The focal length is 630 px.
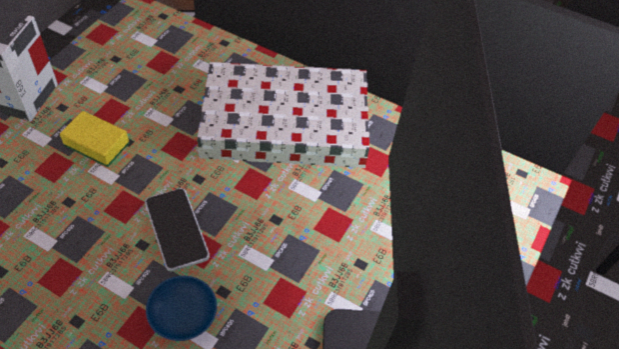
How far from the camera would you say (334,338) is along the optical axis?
35.85 inches

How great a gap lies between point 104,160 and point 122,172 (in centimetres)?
3.7

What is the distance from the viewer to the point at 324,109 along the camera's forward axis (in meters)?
1.127

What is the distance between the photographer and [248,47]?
129.2cm

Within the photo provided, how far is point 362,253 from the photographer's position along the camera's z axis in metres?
1.014

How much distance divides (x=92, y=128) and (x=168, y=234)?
0.834ft

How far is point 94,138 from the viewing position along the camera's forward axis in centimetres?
107.5

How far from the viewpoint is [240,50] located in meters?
1.285

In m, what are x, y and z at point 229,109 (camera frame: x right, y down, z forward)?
(-0.143, -0.115, 1.112)

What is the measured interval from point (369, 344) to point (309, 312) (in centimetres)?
14.6

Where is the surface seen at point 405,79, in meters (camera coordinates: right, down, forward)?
(0.220, -0.218, 1.475)

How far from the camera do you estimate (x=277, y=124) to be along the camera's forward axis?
1.098 meters

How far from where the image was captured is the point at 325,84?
1.166 metres

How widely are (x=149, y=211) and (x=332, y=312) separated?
34.6 centimetres

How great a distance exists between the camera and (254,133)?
3.548ft

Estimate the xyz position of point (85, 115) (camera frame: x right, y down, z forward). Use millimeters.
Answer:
(-404, -107, 1106)
